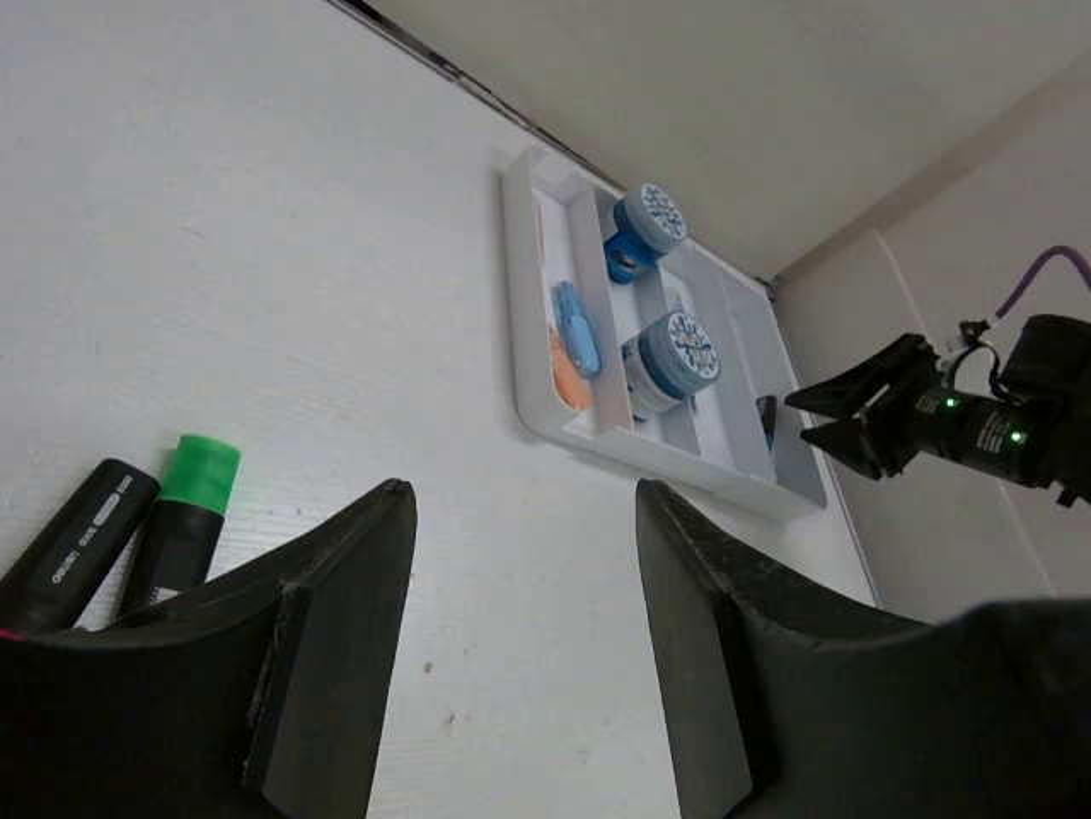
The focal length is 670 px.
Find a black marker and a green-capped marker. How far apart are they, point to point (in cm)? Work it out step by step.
Black marker: at (77, 529), depth ≈ 24.3 cm
Green-capped marker: at (188, 512), depth ≈ 26.9 cm
Difference in the image plane ≈ 2.7 cm
Depth difference = 26.9 - 24.3 = 2.6 cm
Straight-line distance = sqrt(difference in the image plane^2 + depth difference^2) = sqrt(2.7^2 + 2.6^2) = 3.7 cm
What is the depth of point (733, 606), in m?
0.077
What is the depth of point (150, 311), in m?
0.312
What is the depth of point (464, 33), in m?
0.603
